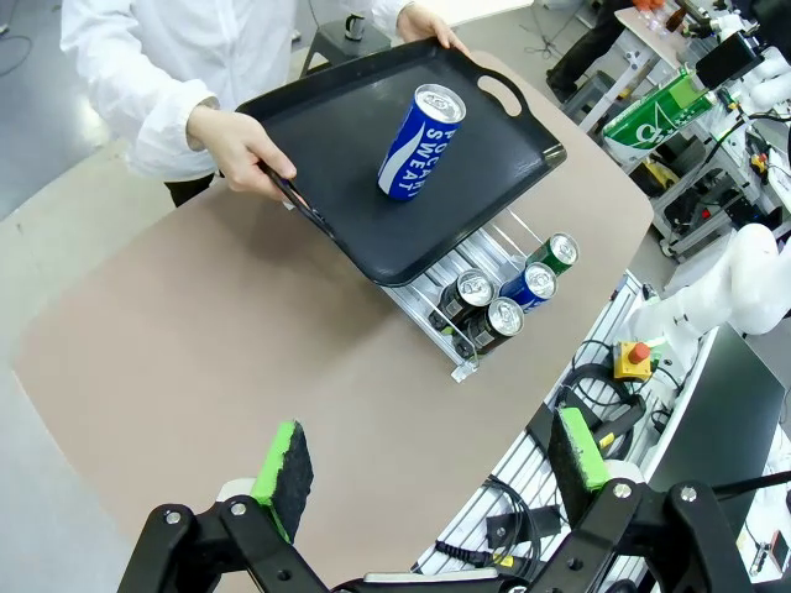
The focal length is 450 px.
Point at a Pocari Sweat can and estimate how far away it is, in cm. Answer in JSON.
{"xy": [438, 110], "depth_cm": 41.8}
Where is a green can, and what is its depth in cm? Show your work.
Location: (559, 253)
Edge pixels: (544, 244), (566, 269)
Apparent span = √((566 − 544)² + (269 − 244)²) = 33 px
Actual span ≈ 4.7 cm
Distance = focal length × actual span ÷ apparent span = 450 × 4.7 ÷ 33 = 64.1 cm
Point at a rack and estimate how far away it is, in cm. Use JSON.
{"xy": [501, 258], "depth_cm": 72.7}
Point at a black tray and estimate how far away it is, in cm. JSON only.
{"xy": [336, 117], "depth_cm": 55.7}
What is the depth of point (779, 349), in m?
2.324
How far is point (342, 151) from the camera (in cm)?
53.8
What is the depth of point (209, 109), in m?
0.447
